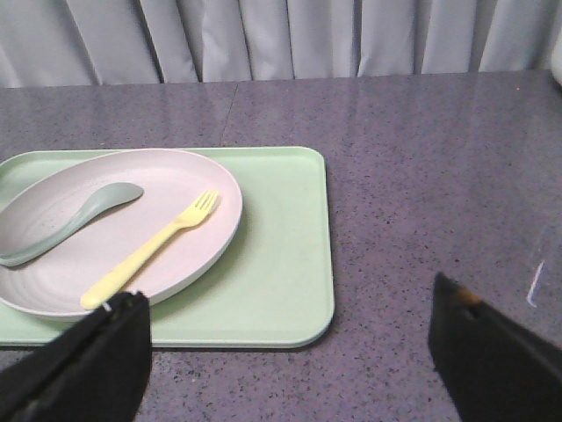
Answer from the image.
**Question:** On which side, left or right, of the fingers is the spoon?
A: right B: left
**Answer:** B: left

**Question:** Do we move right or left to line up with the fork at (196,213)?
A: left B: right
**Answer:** A: left

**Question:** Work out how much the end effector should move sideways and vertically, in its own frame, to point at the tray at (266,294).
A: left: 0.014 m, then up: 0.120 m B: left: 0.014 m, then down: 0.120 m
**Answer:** B: left: 0.014 m, then down: 0.120 m

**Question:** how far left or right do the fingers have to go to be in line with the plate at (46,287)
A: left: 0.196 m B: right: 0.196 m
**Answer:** A: left: 0.196 m

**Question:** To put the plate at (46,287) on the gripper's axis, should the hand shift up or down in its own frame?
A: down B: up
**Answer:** A: down

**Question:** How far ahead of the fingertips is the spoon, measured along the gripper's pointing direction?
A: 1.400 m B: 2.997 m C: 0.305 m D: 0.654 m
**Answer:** C: 0.305 m

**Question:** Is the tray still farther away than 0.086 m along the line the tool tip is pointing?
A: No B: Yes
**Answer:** B: Yes

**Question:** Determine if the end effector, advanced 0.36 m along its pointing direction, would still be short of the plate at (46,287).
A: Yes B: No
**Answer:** B: No

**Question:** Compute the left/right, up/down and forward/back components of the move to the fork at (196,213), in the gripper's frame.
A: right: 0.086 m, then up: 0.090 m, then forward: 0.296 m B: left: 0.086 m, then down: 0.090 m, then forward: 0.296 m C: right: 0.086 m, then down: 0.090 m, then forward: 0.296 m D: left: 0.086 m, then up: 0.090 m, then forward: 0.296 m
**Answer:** B: left: 0.086 m, then down: 0.090 m, then forward: 0.296 m

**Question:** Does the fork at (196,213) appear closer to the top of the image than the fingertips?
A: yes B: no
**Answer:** A: yes

